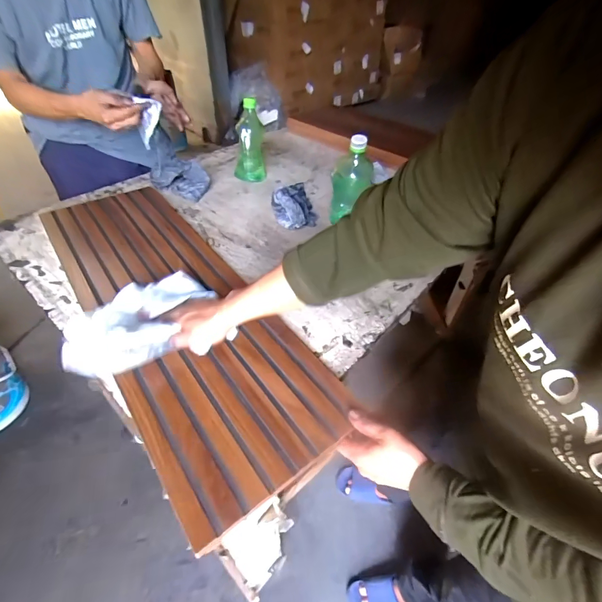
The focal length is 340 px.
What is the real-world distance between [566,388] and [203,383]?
1.318ft

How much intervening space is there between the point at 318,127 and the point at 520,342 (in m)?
1.069

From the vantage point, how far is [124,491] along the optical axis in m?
1.112

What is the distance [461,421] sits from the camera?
1.377 metres

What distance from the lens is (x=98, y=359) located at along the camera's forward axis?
0.479 meters

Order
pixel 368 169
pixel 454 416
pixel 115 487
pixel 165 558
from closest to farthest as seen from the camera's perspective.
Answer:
pixel 368 169
pixel 165 558
pixel 115 487
pixel 454 416

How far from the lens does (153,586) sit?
950mm

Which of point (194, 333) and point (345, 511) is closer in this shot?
point (194, 333)

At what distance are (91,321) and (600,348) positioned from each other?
0.576 meters

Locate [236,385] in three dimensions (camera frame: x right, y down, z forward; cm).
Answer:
(-8.9, 11.7, 47.2)

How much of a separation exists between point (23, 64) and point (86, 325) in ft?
2.386

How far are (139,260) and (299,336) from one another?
1.128 ft

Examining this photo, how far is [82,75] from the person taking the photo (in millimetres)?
886

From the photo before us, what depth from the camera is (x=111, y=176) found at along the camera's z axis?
1.019 meters

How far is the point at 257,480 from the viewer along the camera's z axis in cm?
38.3

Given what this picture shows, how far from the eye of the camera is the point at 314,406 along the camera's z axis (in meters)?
0.457

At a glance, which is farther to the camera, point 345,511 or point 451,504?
point 345,511

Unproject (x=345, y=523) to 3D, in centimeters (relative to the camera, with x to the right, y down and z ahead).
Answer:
(14.0, 69.8, 106.9)

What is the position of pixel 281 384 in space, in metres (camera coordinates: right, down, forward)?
(-0.028, 0.116, 0.476)

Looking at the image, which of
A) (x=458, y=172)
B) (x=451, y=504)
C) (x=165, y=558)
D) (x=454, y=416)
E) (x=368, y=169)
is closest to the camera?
(x=458, y=172)

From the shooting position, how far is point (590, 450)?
0.206 meters

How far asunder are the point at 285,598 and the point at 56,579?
0.656 metres

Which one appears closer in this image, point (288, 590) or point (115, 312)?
point (115, 312)
